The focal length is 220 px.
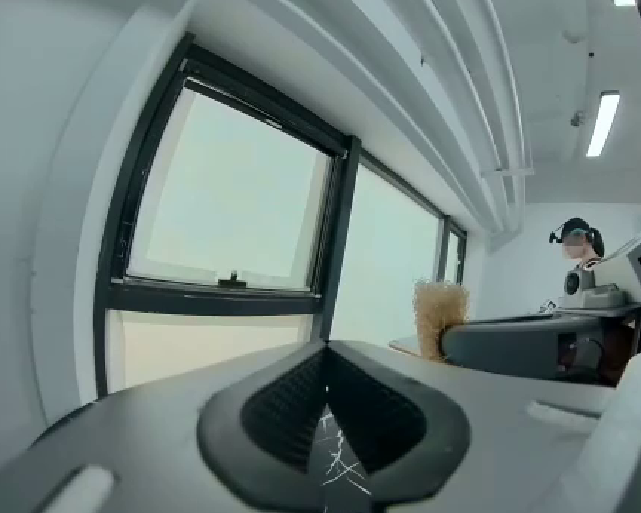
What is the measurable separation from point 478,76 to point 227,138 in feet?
3.870

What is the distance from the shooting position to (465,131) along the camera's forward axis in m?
1.107

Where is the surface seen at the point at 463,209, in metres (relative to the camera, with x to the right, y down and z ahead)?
(1.478, -0.459, 2.028)

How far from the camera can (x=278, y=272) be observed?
104.5cm

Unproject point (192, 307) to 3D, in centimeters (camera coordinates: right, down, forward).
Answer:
(-45.4, 18.8, 73.4)

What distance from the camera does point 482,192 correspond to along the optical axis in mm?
1961

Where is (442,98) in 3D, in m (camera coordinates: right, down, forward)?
(0.653, -0.829, 0.921)

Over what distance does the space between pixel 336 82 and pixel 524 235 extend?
11.903 ft

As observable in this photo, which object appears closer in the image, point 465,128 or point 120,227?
point 120,227

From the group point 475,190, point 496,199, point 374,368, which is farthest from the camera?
point 496,199

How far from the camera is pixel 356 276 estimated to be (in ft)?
4.485

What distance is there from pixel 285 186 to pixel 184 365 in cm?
87.5

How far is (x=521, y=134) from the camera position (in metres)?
0.965

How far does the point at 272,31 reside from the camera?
509mm

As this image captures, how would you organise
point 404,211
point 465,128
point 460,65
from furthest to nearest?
point 404,211, point 465,128, point 460,65

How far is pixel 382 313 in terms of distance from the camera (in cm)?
160.6

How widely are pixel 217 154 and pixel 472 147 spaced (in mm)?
1599

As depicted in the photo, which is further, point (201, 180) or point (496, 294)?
point (496, 294)

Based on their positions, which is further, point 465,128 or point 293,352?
point 465,128

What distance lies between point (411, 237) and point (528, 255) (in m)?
2.400

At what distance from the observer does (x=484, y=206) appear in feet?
7.514

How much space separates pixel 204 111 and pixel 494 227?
149.16 inches

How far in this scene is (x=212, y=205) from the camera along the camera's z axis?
2.623 feet
